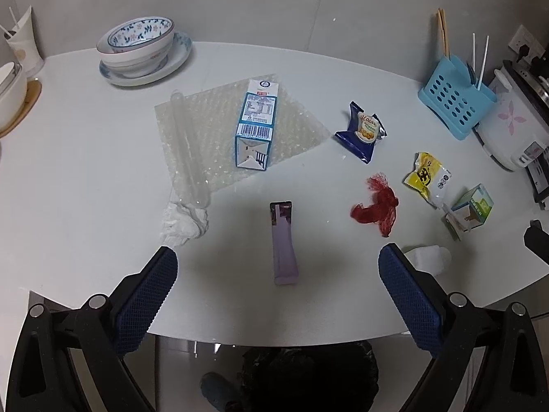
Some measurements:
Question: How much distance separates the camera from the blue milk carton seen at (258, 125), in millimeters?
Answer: The blue milk carton seen at (258, 125) sits about 288 mm away.

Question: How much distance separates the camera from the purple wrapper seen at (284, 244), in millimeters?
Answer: The purple wrapper seen at (284, 244) sits about 292 mm away.

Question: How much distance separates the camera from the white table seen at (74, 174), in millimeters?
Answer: The white table seen at (74, 174) sits about 290 mm away.

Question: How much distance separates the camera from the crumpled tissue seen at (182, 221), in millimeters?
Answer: The crumpled tissue seen at (182, 221) sits about 287 mm away.

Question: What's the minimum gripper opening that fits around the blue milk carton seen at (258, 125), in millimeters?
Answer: Looks like 44 mm.

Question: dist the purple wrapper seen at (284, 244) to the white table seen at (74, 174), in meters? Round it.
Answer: ~0.32 m

